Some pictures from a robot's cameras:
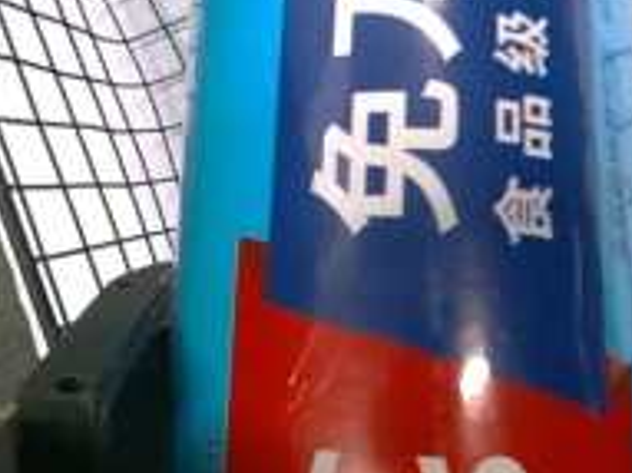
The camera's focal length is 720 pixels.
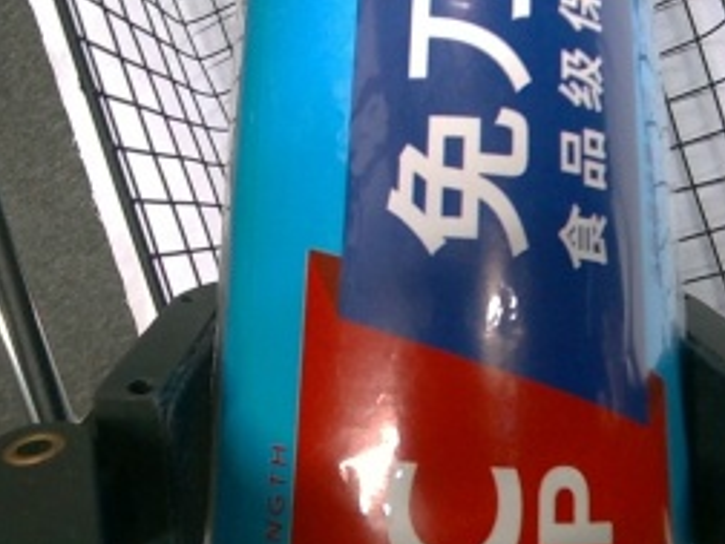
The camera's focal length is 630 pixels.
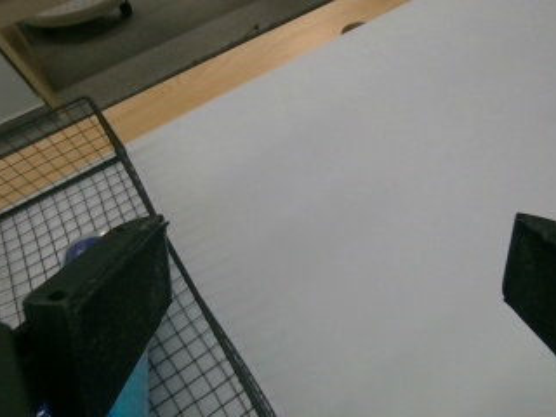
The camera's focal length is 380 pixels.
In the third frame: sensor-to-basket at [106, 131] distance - 33.1 cm.
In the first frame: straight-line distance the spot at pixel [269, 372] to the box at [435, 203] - 2.1 cm.
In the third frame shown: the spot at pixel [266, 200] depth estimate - 34.6 cm.
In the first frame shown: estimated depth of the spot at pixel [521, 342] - 6.1 cm.
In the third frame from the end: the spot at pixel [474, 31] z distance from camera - 6.5 cm.
